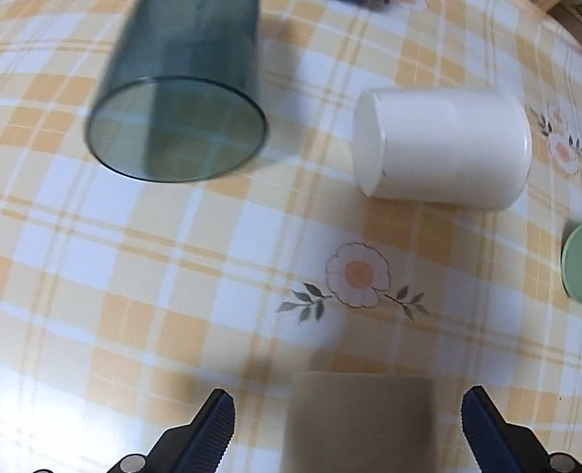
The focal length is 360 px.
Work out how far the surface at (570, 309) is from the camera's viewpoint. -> 18.2cm
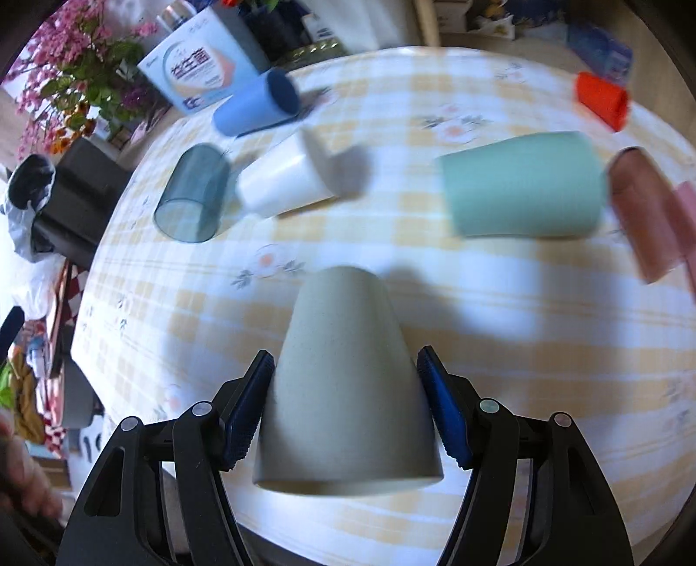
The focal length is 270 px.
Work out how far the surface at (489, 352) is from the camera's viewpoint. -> 14.5cm
